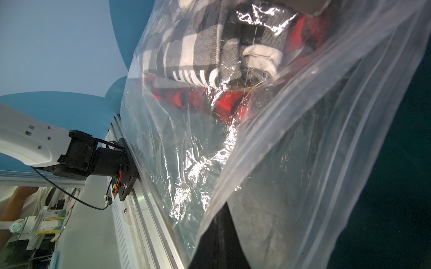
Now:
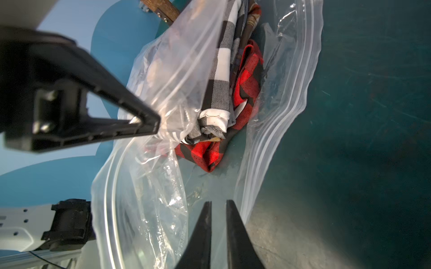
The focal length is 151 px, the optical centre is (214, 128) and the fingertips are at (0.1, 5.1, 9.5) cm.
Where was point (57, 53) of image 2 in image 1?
out of view
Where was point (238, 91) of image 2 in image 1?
[300, 28]
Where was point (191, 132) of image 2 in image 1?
[227, 73]
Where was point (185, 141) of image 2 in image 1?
[216, 85]
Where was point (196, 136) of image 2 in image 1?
[234, 79]
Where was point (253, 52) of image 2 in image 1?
out of view
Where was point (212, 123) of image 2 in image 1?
[256, 65]
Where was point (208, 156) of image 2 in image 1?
[237, 110]
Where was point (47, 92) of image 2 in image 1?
out of view
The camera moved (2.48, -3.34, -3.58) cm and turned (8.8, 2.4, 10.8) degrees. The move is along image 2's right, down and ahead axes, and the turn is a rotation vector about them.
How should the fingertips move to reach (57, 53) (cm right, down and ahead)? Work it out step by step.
Same point in image 1: out of view, so can't triangulate
Depth by eye ~ 9.4 cm
Right of the camera ~ -9.8 cm
Down from the camera ~ -4.4 cm
From the fingertips = (right, down, depth) - fingertips = (-9.8, -4.4, 9.4) - (0.1, 5.1, 9.5) = (-9.9, -9.5, -0.1) cm
Between the fingers? no
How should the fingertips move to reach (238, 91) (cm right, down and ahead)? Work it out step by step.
Same point in image 1: (300, 28)
Lens distortion: small
Without the rotation = (300, 28) rotated by (-8.8, -2.4, -10.8) degrees = (269, 48)
Disparity in y = 48 - 91 = -43 px
Pixels from centre = 48 - 128 = -80 px
Depth = (focal length * move down - pixels from centre * move ahead) / disparity = (151 * (-3.34) - (-80) * (-3.58)) / (-43) = (-504.34 - 286.4) / (-43) = -790.74 / (-43) = 18.4 cm
Right of the camera ~ 2.9 cm
Down from the camera ~ -4.2 cm
From the fingertips = (right, down, depth) - fingertips = (2.9, -4.2, 18.4) - (0.1, 5.1, 9.5) = (2.8, -9.3, 8.9) cm
Between the fingers? no
